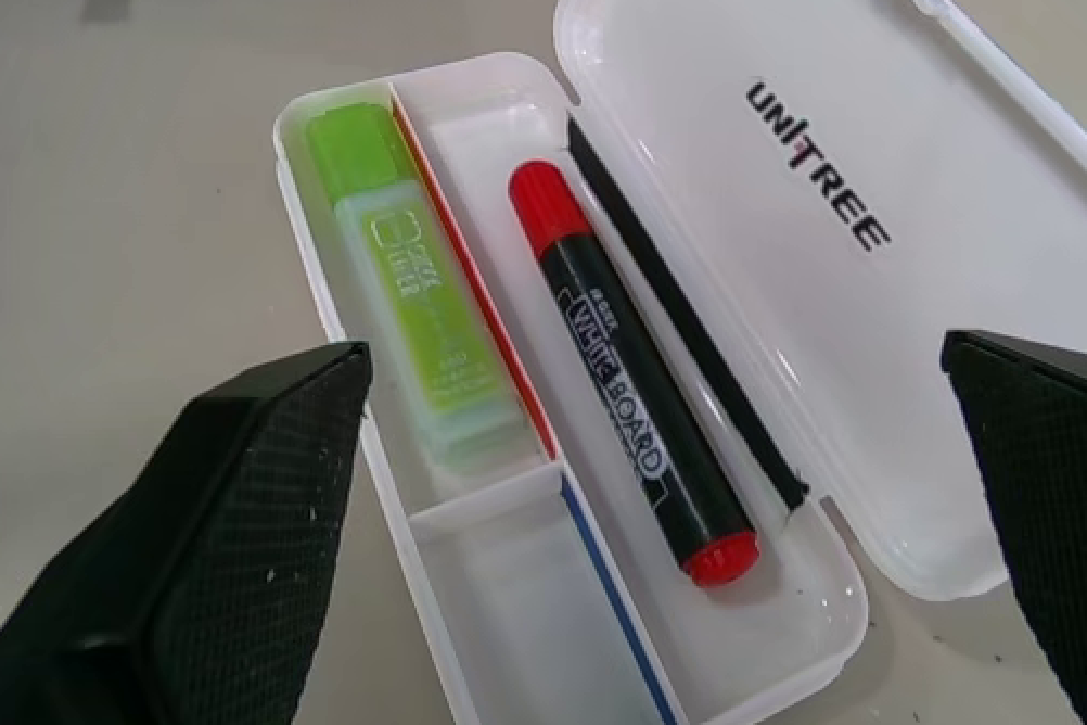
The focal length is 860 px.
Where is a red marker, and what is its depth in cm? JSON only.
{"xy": [628, 370], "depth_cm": 20.3}
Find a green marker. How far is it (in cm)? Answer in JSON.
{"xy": [413, 283], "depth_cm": 21.5}
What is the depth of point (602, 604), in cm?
18.5
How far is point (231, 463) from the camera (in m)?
0.068
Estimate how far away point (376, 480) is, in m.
0.192
